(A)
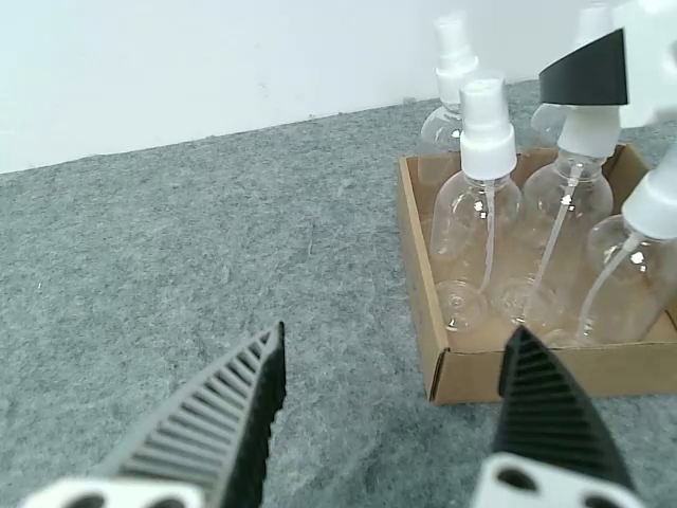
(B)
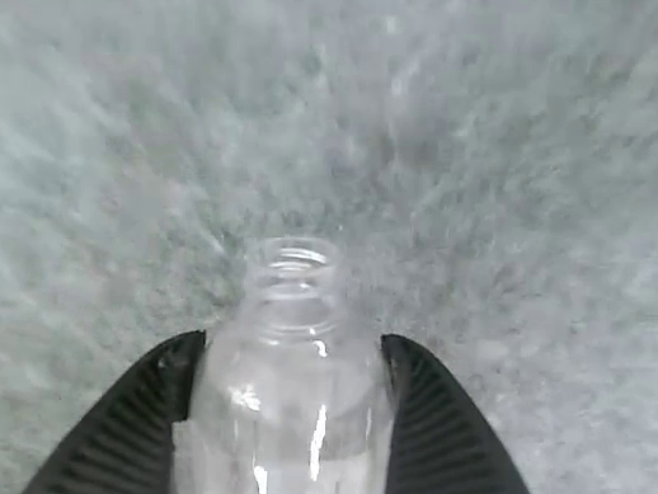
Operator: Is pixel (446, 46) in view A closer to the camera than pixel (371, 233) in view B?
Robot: No
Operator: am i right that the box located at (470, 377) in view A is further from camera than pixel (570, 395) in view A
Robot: Yes
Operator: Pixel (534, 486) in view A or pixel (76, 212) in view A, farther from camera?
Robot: Pixel (76, 212) in view A
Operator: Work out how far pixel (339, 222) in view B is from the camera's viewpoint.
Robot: Approximately 0.158 meters
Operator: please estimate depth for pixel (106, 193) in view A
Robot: Approximately 0.473 meters
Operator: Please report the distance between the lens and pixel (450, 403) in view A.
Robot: Approximately 0.286 meters
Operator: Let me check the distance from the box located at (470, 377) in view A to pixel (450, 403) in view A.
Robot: Approximately 0.030 meters
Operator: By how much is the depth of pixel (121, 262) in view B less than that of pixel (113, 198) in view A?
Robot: 0.308 meters
